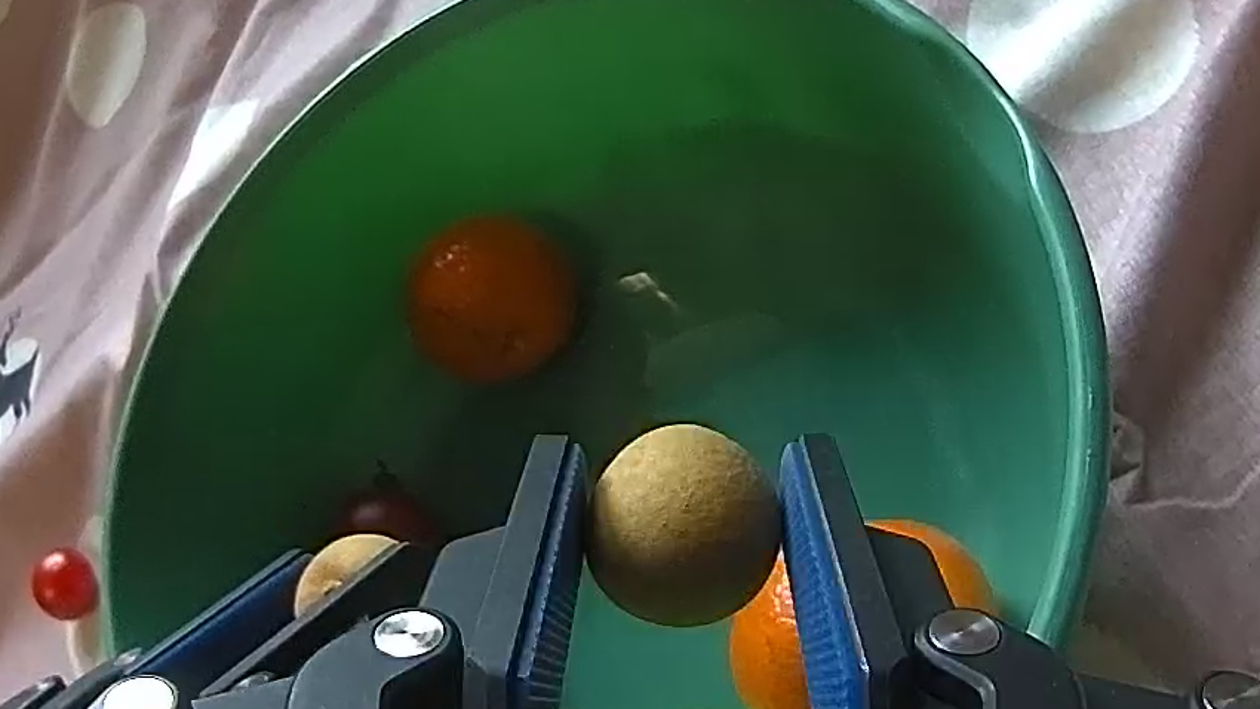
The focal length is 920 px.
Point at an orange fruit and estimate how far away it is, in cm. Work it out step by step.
Position in the image: (486, 284)
Edge pixels: (406, 298), (575, 298)
Size in pixels = 575 − 406 = 169 px
Physical size ≈ 4.2 cm
Depth = focal length × physical size / size in pixels = 920 × 4.2 / 169 = 22.9 cm
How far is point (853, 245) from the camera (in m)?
0.205
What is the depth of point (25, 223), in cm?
43.8
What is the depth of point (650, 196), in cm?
23.2
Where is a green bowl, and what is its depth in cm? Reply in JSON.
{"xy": [808, 217], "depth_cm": 21.3}
